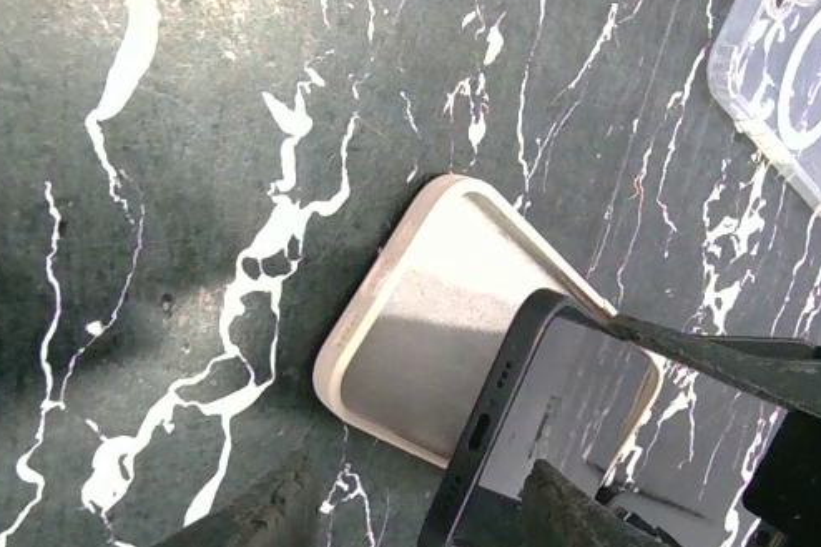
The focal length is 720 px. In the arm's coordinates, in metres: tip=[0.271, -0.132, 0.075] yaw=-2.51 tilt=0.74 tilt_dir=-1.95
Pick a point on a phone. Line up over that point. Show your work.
Phone: at (567, 398)
Where the gripper would land: (282, 360)
Error right in the picture ≈ 0.086 m
Error up in the picture ≈ -0.030 m
Picture right, in the arm's axes = (cos(yaw), sin(yaw)) = (cos(-2.51), sin(-2.51)) = (-0.807, -0.590)
Picture up, in the arm's axes = (-sin(yaw), cos(yaw)) = (0.590, -0.807)
Move = error right · picture right + error up · picture up = 0.086 · (-0.807, -0.590) + (-0.030) · (0.590, -0.807) = (-0.087, -0.027) m
New position = tip + move = (0.271, -0.132) + (-0.087, -0.027) = (0.184, -0.159) m
Length of the move = √((-0.087)² + (-0.027)²) = 0.091 m
Lined up to begin with (within 0.02 m)? 0.091 ≥ 0.02, so no
